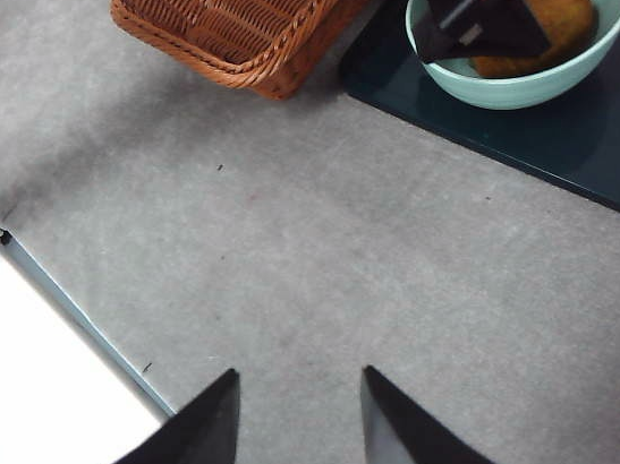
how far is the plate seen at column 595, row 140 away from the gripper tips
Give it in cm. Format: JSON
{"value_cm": 26.5}
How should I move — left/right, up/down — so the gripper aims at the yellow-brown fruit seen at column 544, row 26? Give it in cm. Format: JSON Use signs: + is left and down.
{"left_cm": -13.4, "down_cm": -9.1}
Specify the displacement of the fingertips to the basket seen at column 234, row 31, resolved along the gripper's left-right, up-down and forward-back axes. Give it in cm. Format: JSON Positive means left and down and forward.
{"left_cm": 5.4, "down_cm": -9.7, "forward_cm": 36.6}
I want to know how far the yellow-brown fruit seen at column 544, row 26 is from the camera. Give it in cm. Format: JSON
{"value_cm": 28.0}
